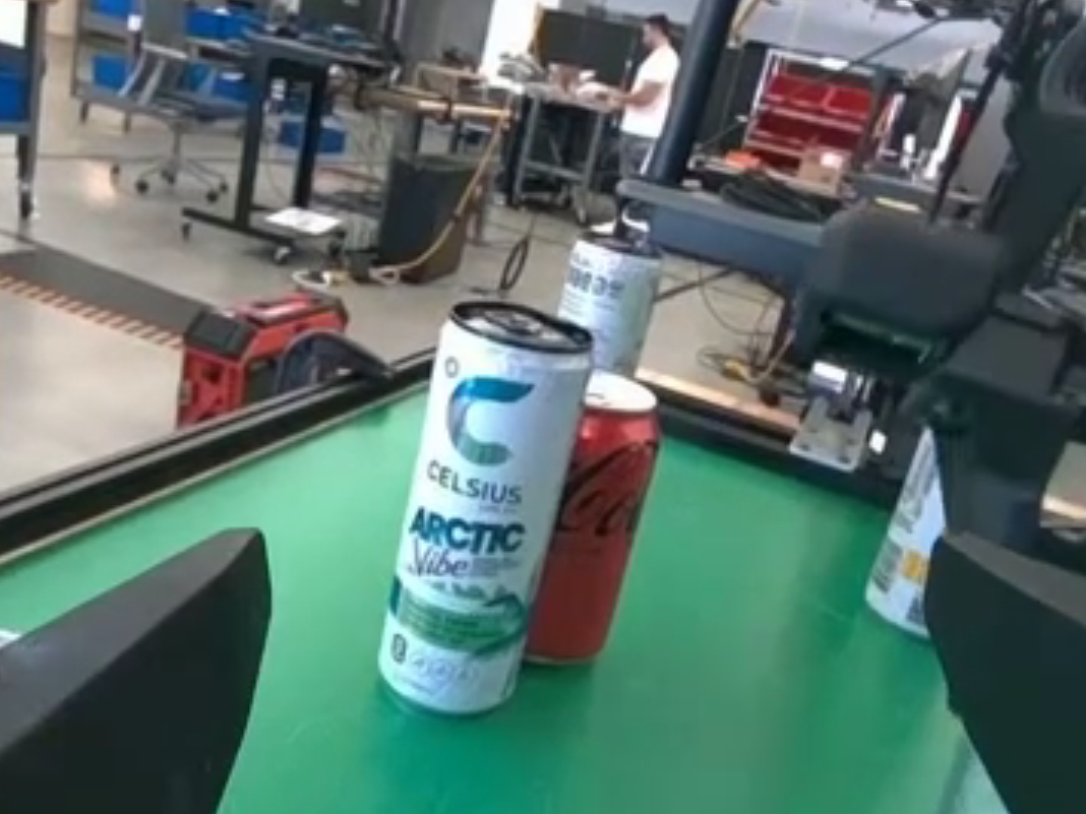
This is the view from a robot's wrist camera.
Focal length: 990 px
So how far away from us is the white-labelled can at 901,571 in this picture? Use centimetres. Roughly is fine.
53 cm
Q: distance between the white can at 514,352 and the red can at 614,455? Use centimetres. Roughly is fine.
9 cm
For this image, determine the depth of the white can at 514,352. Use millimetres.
334 mm
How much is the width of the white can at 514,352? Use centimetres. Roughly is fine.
5 cm
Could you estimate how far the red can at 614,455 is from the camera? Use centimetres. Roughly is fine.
40 cm
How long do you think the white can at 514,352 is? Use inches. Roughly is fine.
6 in
